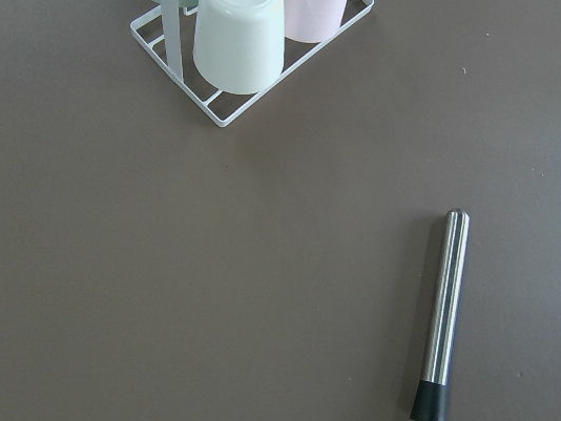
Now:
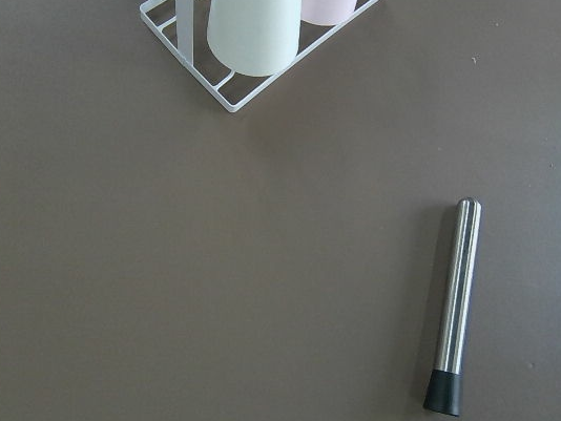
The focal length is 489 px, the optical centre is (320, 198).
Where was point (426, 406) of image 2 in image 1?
[412, 417]
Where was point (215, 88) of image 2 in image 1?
[205, 104]
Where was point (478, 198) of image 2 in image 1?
[467, 209]
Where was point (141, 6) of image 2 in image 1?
[131, 24]
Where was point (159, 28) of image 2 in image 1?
[149, 45]
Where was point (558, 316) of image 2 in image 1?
[547, 326]
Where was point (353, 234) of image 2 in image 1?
[342, 246]
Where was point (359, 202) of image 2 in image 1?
[348, 214]
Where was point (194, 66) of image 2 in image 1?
[184, 83]
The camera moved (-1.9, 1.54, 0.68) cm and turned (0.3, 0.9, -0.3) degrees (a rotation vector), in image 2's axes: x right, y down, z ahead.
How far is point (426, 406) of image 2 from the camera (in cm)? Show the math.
In image 1: (412, 417)
Lens distortion: small
With the camera's turn undone = (412, 417) rotated by (-0.3, -0.9, 0.3) degrees = (403, 420)
Parallax in x = 403 - 426 = -23 px
Pixels from centre = 403 - 320 = 83 px
Depth = (focal length * move right - pixels from centre * move ahead) / parallax = (489 * (-1.9) - 83 * 0.68) / (-23) = (-929.1 - 56.44) / (-23) = -985.54 / (-23) = 42.8 cm
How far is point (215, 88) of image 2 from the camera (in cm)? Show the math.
In image 1: (205, 104)
Lens distortion: small
With the camera's turn undone = (205, 104) rotated by (-0.3, -0.9, 0.3) degrees = (197, 106)
Parallax in x = 197 - 215 = -18 px
Pixels from centre = 197 - 320 = -123 px
Depth = (focal length * move right - pixels from centre * move ahead) / parallax = (489 * (-1.9) - (-123) * 0.68) / (-18) = (-929.1 - (-83.64)) / (-18) = -845.46 / (-18) = 47.0 cm
